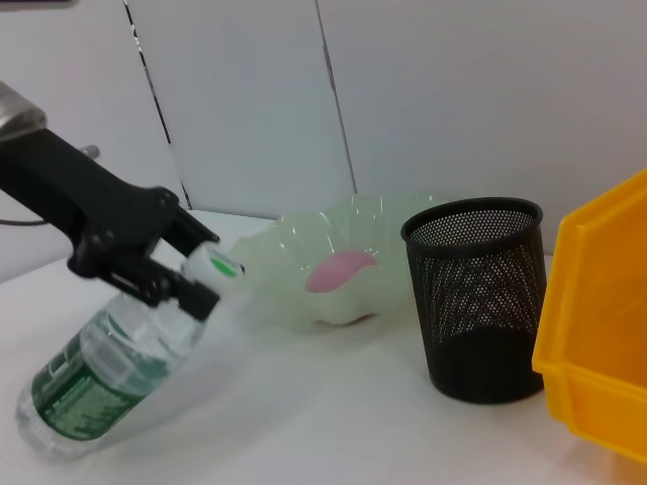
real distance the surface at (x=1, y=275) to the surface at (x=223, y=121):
14 inches
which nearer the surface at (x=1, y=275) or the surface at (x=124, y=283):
the surface at (x=124, y=283)
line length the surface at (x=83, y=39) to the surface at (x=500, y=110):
24 inches
